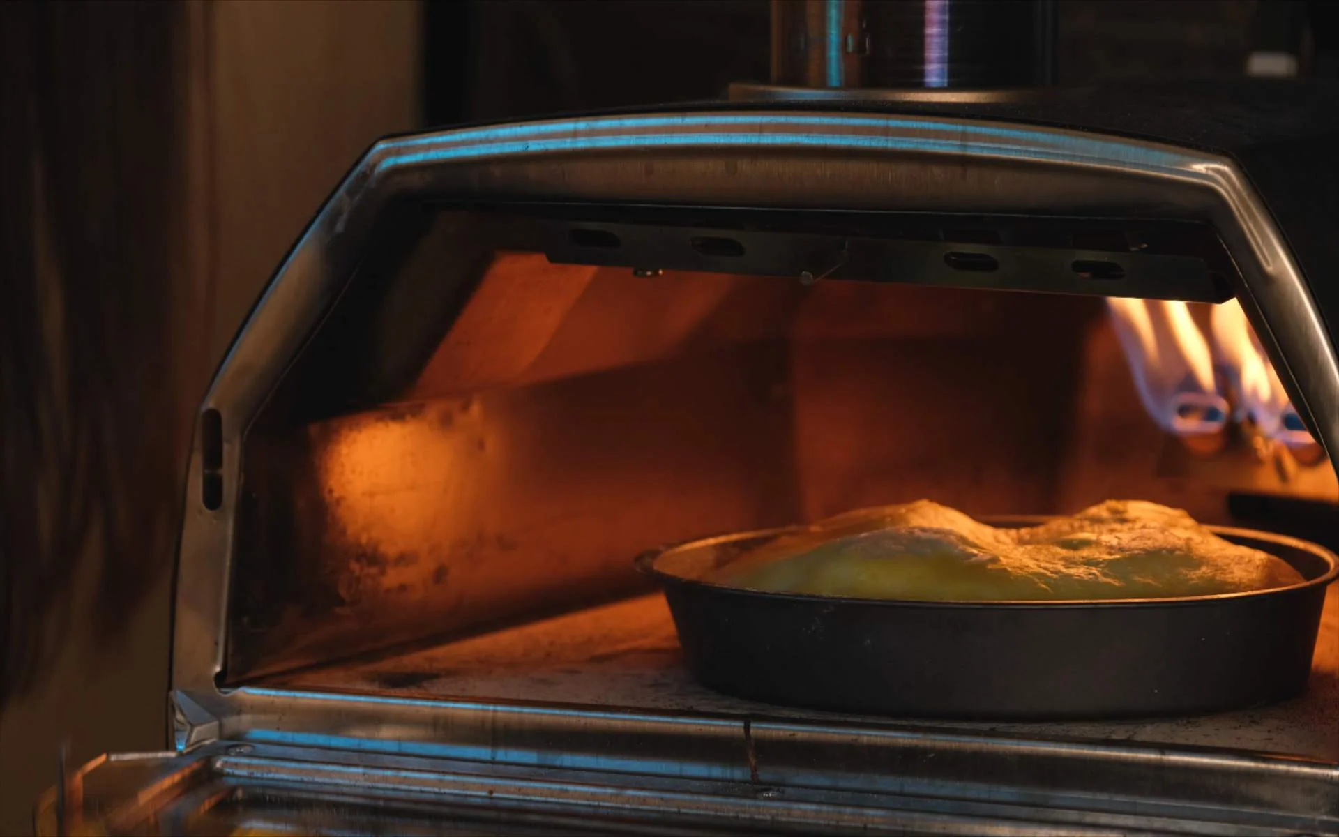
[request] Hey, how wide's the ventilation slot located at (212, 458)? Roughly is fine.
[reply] 1 centimeter
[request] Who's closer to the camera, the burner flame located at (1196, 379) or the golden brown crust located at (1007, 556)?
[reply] the golden brown crust
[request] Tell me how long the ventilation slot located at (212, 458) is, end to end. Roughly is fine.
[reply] 4 centimeters
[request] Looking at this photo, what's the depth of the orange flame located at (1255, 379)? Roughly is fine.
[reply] 118 centimeters
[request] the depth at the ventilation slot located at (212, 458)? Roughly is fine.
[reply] 102 centimeters
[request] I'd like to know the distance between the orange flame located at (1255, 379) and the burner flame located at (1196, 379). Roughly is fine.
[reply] 3 centimeters
